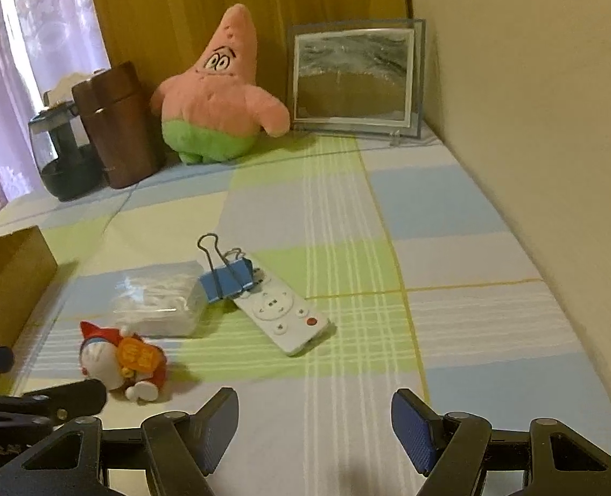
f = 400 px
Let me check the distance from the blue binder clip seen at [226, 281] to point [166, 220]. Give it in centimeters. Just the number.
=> 20.8
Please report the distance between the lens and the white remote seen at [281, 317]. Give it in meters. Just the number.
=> 0.284
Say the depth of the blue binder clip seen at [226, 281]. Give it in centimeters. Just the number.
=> 30.6
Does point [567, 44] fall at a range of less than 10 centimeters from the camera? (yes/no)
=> No.
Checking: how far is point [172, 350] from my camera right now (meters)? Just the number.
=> 0.290
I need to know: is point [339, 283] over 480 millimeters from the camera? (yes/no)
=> No.
